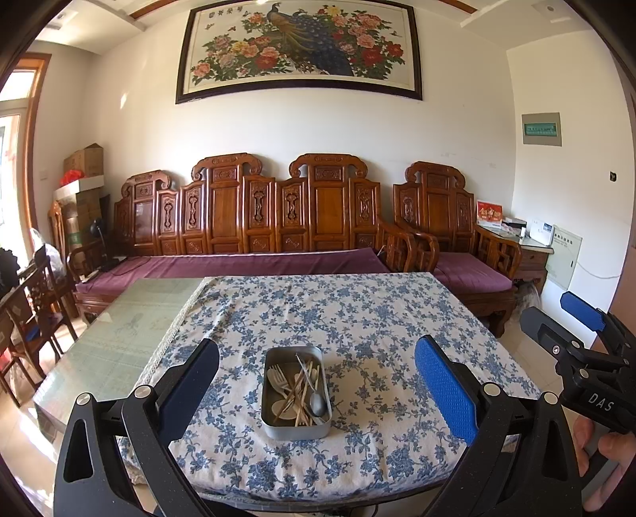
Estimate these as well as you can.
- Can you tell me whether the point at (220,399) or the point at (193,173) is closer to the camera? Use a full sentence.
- Between the point at (220,399) and the point at (193,173), the one closer to the camera is the point at (220,399).
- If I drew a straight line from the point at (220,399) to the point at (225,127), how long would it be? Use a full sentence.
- Going straight from the point at (220,399) to the point at (225,127) covers 1.66 metres.
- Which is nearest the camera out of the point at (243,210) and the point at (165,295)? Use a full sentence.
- Of the two, the point at (243,210) and the point at (165,295), the one nearest the camera is the point at (165,295).
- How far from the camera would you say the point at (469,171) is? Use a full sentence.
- The z-distance from the camera to the point at (469,171) is 1.57 metres.
